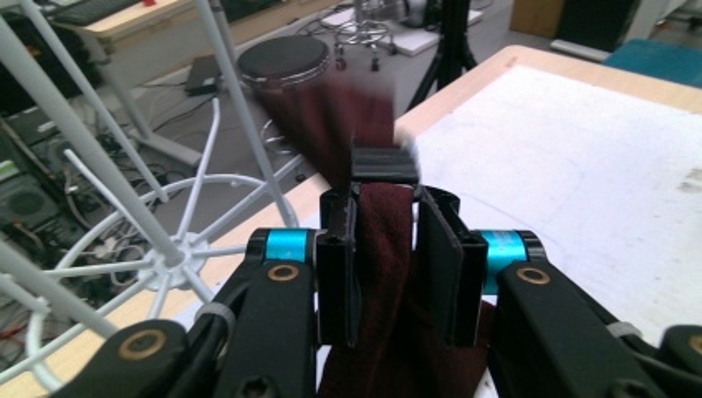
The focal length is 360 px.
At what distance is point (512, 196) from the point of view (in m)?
0.416

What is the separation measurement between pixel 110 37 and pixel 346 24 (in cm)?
170.3

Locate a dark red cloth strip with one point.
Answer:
(384,241)

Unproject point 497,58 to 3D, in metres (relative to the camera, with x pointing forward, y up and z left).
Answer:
(0.682, 0.267, -0.279)

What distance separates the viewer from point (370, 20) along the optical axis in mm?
2249

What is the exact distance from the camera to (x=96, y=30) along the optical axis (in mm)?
1015

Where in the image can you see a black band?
(381,163)

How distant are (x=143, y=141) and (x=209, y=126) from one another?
31.4cm

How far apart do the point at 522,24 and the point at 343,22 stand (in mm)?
1150

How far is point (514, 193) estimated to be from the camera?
418mm

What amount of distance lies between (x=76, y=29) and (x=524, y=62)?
4.057 ft

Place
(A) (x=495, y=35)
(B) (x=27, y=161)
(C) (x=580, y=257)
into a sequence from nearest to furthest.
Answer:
(C) (x=580, y=257) < (B) (x=27, y=161) < (A) (x=495, y=35)

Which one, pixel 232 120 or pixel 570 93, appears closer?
pixel 570 93

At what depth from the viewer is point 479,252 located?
7.6cm

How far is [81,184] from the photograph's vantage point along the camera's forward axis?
4.435 ft

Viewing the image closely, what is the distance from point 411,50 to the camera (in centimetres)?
211.5

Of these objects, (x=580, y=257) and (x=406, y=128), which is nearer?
(x=580, y=257)

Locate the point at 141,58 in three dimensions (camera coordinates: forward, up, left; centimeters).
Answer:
(154.1, 60.5, 90.6)

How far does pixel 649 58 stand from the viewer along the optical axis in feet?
4.689
